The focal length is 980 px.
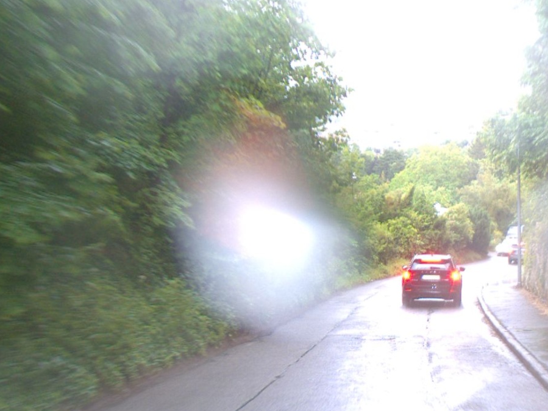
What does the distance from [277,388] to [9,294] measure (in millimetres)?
3909

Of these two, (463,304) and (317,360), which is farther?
(463,304)

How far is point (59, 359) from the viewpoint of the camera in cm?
923

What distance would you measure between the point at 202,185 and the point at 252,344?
304 cm

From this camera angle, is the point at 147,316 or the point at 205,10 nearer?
the point at 147,316

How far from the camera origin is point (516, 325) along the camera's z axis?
17.9m

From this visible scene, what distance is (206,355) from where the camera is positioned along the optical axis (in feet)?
48.2

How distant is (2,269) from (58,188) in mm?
966

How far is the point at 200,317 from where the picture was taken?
14.5 metres

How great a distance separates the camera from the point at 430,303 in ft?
90.4

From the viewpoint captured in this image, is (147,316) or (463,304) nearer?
(147,316)

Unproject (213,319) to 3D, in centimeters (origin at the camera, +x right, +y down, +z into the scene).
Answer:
(-94, 168, 1552)

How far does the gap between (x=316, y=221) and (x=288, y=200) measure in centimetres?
200

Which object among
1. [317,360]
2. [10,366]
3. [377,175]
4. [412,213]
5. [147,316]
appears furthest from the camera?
[412,213]

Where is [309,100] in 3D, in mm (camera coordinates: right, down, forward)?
(962, -2654, 26253)

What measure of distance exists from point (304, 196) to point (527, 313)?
6820mm

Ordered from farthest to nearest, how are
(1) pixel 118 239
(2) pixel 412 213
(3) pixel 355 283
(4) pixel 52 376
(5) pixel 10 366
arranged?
(2) pixel 412 213 > (3) pixel 355 283 > (1) pixel 118 239 > (4) pixel 52 376 > (5) pixel 10 366

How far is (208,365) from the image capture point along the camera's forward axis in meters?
13.4

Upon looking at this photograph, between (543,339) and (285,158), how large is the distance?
466 inches

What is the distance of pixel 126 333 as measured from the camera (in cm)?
1138

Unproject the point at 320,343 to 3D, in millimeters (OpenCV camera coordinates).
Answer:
(798, 2269, 16928)

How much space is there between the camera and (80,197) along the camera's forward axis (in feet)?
28.7

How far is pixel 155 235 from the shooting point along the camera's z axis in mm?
15619
